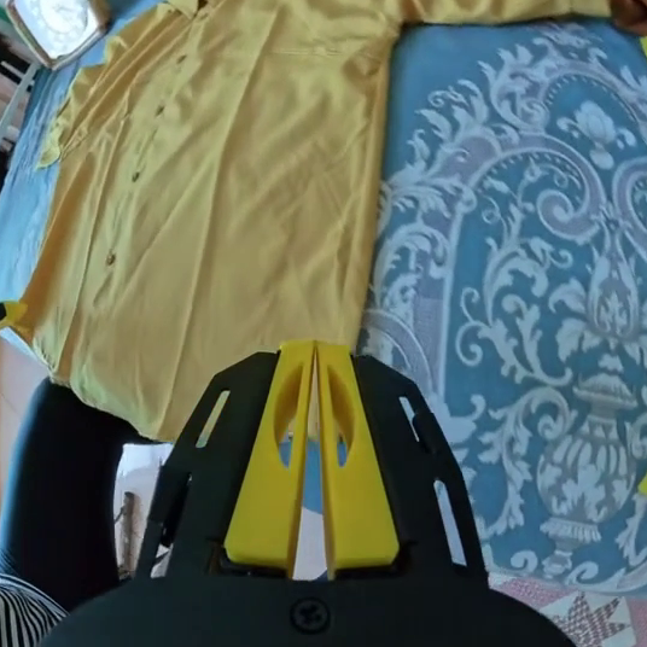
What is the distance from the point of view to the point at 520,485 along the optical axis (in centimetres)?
18.0

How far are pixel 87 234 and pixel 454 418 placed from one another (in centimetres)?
52.1

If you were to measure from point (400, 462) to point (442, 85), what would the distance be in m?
0.310

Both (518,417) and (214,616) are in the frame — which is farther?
(518,417)

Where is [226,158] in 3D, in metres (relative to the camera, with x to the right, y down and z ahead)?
(-0.100, -0.174, 0.326)

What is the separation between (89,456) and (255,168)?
458 millimetres

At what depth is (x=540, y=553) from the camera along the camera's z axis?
16.5cm

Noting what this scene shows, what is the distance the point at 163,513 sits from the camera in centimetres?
6.1

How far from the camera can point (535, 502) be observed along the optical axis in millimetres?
174

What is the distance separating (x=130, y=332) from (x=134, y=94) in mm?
427

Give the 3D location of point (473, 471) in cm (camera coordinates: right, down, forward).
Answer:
(9.8, 9.3, 19.3)

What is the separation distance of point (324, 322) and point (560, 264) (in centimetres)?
17.4

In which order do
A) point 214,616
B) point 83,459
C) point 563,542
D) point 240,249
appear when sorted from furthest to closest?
point 83,459 → point 240,249 → point 563,542 → point 214,616

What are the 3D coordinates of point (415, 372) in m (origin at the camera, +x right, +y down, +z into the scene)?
(0.062, 0.032, 0.223)

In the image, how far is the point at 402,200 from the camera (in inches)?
9.81

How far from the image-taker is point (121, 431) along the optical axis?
462 millimetres

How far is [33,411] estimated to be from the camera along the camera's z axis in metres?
0.386

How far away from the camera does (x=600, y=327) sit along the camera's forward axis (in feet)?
0.592

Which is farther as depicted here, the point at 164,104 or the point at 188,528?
the point at 164,104

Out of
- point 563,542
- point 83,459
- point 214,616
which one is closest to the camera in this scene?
point 214,616

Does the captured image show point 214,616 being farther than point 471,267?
No

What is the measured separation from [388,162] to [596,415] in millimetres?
240

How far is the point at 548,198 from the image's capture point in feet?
0.675
